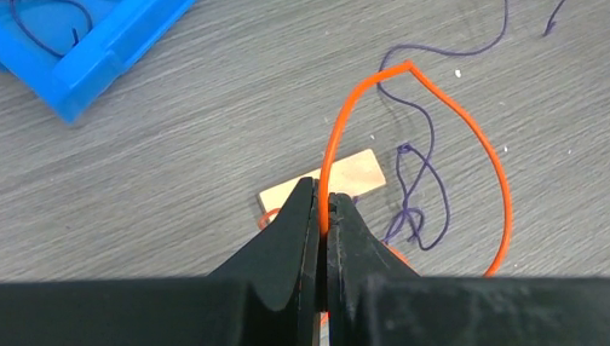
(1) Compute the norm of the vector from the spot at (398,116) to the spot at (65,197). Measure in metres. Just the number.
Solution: 0.209
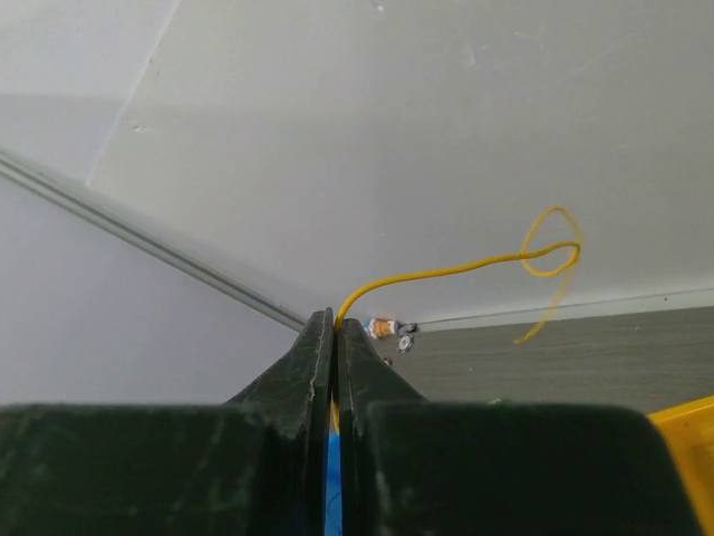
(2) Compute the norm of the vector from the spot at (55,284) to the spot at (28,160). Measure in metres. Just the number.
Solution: 0.221
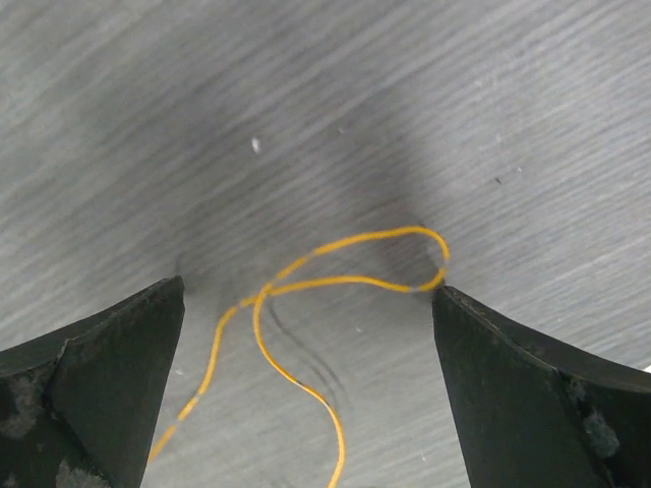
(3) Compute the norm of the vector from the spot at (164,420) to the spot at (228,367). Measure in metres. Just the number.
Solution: 0.039
